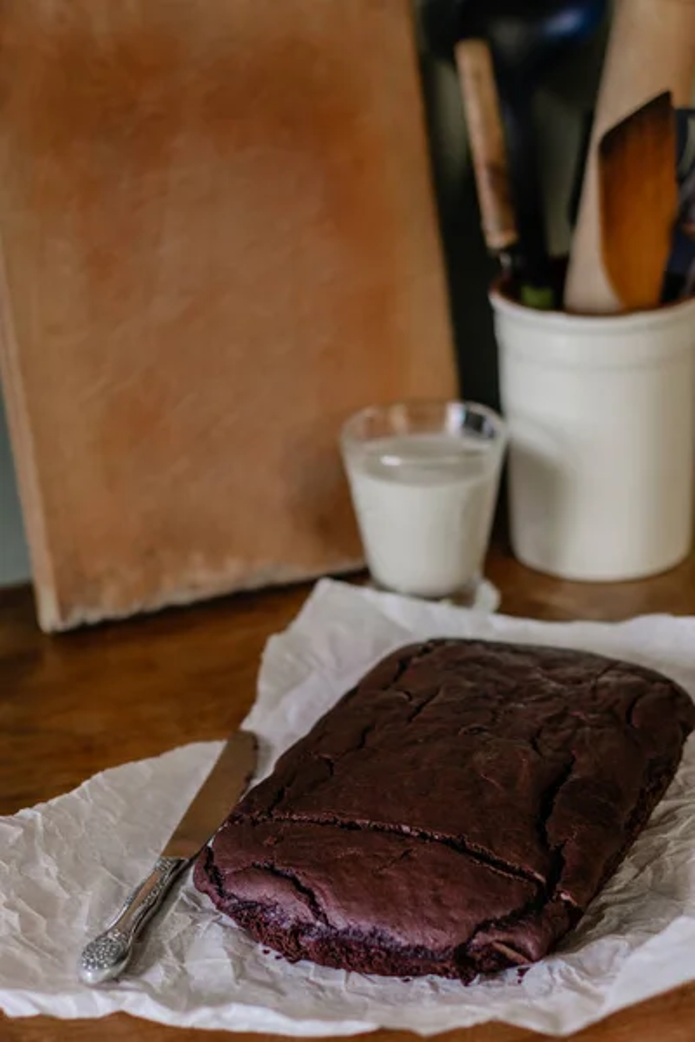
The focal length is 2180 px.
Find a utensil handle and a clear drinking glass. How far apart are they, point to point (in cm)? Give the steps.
Utensil handle: pixel (487, 143), depth ≈ 119.0 cm
Clear drinking glass: pixel (424, 492), depth ≈ 117.1 cm
Gap in the image plane ≈ 19.4 cm
Depth gap = 119.0 − 117.1 = 1.9 cm
Total distance = √(gap in the image plane² + depth gap²) = √(19.4² + 1.9²) = 19.5 cm
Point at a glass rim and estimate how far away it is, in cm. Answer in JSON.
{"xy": [424, 405], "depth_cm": 124.7}
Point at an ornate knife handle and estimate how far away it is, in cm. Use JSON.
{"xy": [129, 924], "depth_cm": 95.3}
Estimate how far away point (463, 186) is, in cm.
129.3
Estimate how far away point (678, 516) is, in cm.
124.4
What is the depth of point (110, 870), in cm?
99.6
